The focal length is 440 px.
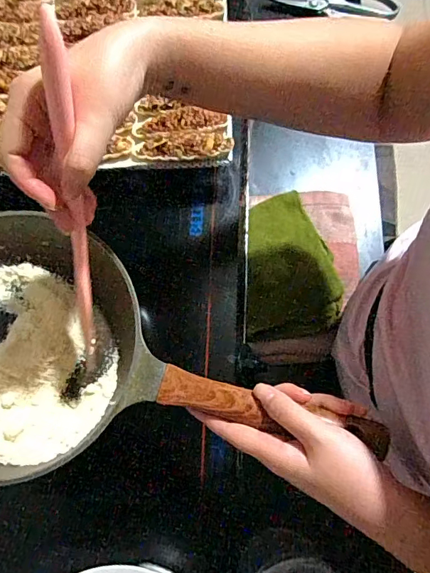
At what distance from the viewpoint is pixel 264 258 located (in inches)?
22.37

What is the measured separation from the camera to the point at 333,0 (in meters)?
0.709

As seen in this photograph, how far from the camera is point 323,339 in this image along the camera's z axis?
553mm

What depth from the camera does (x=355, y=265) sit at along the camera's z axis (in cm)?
57.9

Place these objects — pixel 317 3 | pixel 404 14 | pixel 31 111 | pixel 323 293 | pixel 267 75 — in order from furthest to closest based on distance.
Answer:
pixel 404 14 → pixel 317 3 → pixel 323 293 → pixel 267 75 → pixel 31 111

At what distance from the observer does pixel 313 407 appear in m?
0.340

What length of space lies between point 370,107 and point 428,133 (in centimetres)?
5.5

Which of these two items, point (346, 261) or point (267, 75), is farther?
point (346, 261)

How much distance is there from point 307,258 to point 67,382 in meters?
0.330

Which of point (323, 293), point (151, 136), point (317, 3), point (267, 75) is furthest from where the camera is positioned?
point (317, 3)

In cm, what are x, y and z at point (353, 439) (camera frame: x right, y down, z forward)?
(9.4, 10.5, 30.3)

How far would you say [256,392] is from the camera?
338 millimetres

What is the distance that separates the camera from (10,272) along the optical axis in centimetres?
44.6

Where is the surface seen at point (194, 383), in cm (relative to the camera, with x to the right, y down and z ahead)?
(-1.8, 7.9, 35.2)

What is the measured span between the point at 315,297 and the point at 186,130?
0.842 feet

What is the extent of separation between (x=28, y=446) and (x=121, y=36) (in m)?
0.340

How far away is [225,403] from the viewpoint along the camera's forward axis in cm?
33.9

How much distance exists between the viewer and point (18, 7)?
541mm

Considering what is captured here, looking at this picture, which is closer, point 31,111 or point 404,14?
point 31,111

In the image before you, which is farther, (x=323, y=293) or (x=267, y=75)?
(x=323, y=293)

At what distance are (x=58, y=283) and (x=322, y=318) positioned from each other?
1.055 feet

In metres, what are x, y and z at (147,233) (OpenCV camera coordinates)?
(-0.087, -0.067, 0.551)

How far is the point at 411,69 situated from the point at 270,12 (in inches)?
18.46
